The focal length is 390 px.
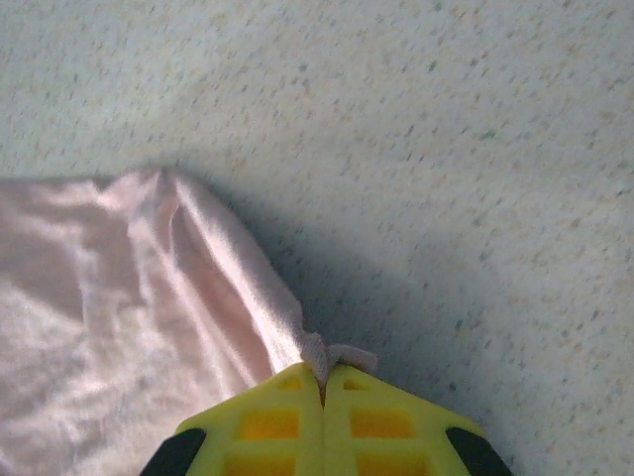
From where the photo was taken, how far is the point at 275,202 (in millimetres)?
224

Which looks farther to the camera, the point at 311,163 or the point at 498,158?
the point at 311,163

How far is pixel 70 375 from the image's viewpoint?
0.262 meters

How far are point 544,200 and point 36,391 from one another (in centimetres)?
34.3

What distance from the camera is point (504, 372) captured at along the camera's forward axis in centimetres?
18.8

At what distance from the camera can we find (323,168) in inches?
8.54

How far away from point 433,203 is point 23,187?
0.287 meters

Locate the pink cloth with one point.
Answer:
[333,354]

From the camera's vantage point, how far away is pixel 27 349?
27.4cm

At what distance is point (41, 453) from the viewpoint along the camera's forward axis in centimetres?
26.7

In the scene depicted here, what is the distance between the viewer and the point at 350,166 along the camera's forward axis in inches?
8.37

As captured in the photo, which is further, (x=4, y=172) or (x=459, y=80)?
(x=4, y=172)

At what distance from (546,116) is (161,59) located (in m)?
0.229

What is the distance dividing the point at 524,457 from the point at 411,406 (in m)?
0.159

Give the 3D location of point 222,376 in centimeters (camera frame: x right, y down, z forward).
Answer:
(-5.4, 7.6, 21.9)

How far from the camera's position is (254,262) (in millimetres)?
196

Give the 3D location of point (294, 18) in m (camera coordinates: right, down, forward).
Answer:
(-0.014, -0.130, 0.224)

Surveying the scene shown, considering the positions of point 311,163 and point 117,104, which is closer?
point 311,163
